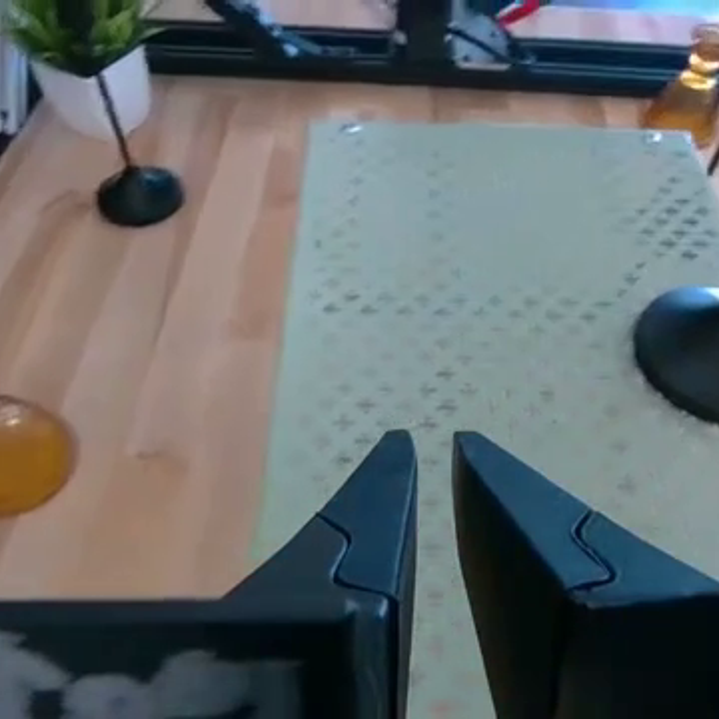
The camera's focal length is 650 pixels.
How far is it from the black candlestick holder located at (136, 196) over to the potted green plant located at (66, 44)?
12.7 centimetres

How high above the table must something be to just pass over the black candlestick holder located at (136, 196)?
2.5 centimetres

